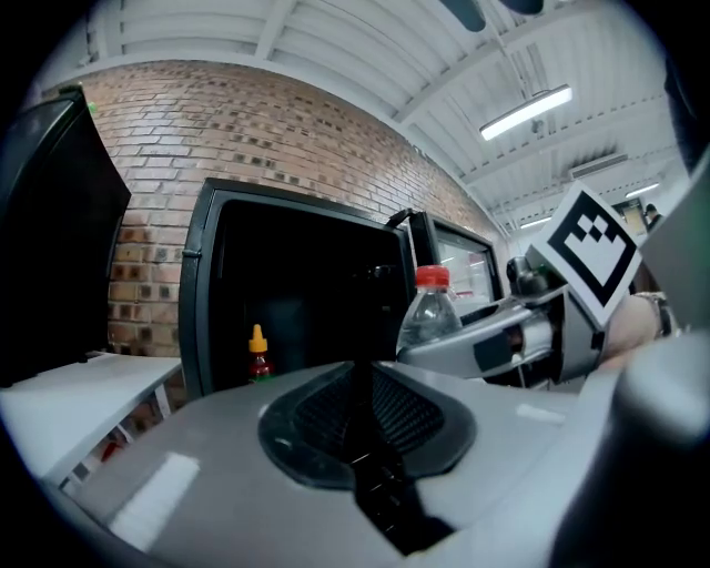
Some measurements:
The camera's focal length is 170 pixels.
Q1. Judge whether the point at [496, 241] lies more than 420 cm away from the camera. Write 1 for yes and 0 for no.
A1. 0

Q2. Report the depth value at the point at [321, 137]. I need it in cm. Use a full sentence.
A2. Along the camera's viewing axis, the point at [321, 137] is 75.3 cm out.

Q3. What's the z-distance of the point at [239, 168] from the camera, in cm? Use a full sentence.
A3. From the lens, the point at [239, 168] is about 50.0 cm away.

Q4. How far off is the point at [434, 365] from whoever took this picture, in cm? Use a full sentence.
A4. The point at [434, 365] lies at roughly 10.1 cm from the camera.

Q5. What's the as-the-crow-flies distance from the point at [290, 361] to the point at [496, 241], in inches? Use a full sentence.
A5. The vector from the point at [290, 361] to the point at [496, 241] has a length of 159.6 in.

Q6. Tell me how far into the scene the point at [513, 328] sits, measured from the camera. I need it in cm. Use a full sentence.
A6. The camera is separated from the point at [513, 328] by 7.5 cm.

